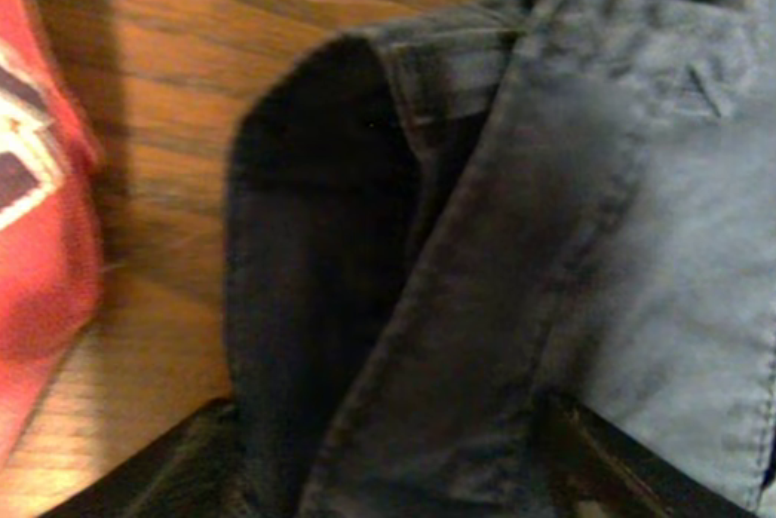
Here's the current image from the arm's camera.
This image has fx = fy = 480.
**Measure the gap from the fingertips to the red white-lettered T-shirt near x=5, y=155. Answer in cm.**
Estimated at 7.6 centimetres.

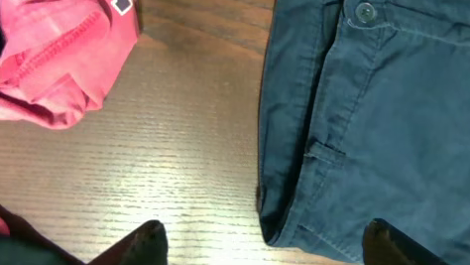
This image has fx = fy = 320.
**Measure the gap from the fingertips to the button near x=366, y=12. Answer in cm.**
Estimated at 20.4 centimetres.

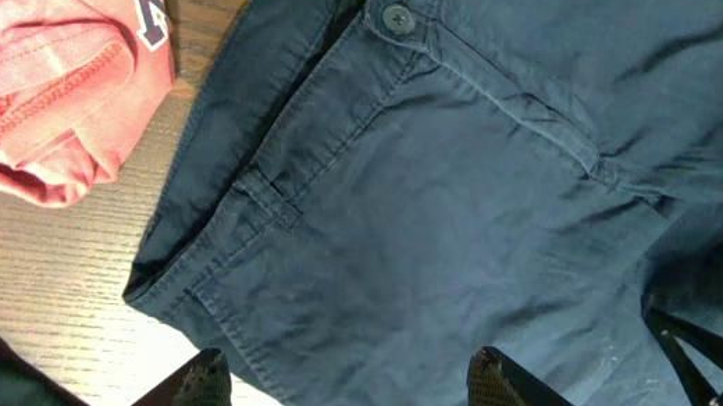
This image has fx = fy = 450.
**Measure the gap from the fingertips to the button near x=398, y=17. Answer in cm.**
Estimated at 20.7 centimetres.

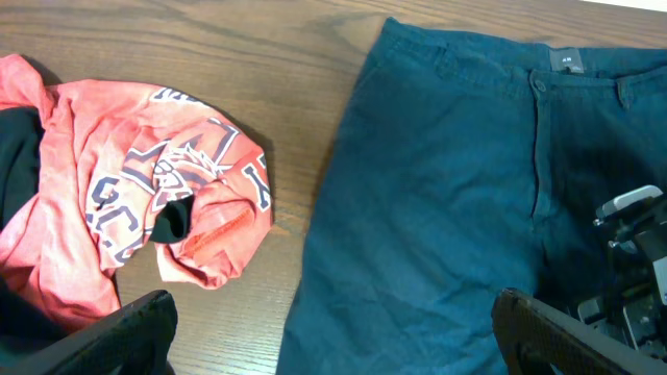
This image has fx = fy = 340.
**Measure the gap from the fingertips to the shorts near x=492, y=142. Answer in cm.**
Estimated at 34.5 centimetres.

